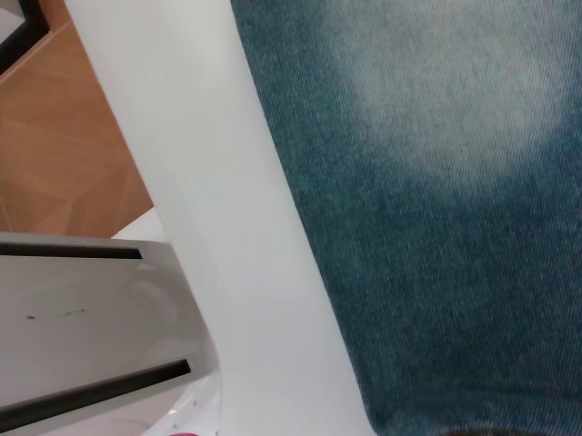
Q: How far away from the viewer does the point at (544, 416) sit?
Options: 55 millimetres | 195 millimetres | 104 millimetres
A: 195 millimetres
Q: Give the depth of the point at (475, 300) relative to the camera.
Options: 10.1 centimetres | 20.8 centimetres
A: 20.8 centimetres
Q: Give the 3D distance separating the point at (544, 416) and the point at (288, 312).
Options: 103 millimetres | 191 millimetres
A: 103 millimetres
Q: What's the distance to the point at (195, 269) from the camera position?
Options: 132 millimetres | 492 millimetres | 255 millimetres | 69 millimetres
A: 255 millimetres
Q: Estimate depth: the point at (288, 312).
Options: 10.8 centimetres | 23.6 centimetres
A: 23.6 centimetres
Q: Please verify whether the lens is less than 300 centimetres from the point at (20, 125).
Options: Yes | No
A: Yes
